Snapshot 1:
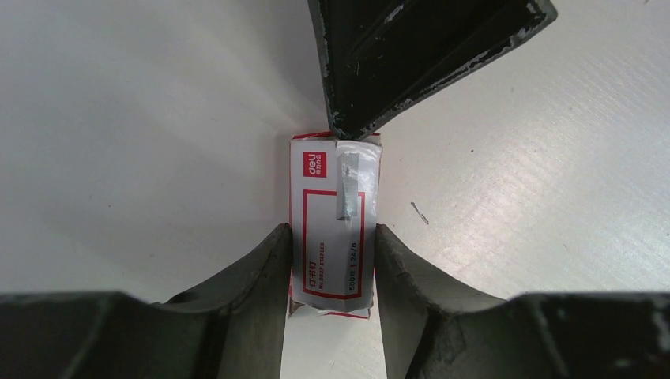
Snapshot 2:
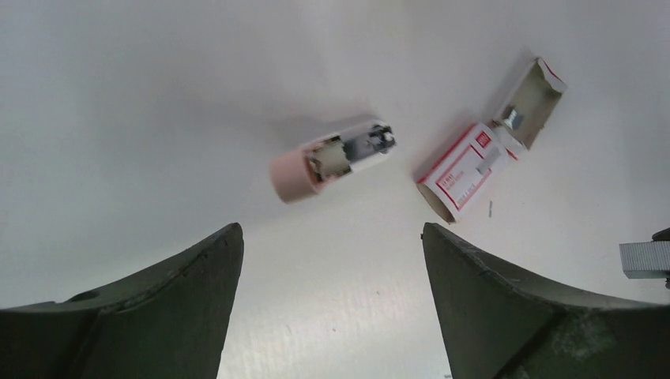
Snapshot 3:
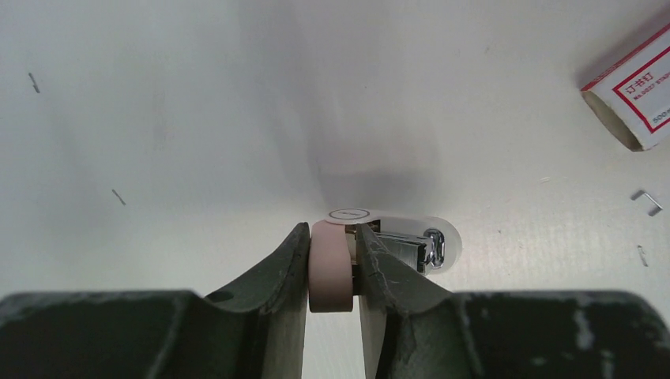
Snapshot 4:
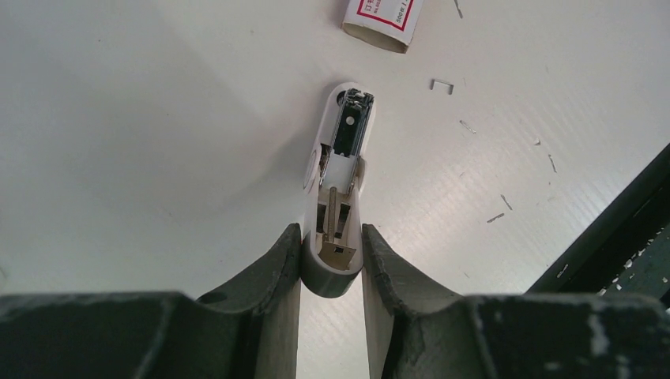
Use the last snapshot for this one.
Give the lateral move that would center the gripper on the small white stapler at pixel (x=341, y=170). right by 0.4 cm
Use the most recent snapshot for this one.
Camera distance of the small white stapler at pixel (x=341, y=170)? 16.9 cm
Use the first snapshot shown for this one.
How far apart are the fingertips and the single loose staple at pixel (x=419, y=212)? 3.9 cm
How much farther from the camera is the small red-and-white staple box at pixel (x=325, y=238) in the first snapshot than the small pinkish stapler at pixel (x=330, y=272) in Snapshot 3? 2.3 cm
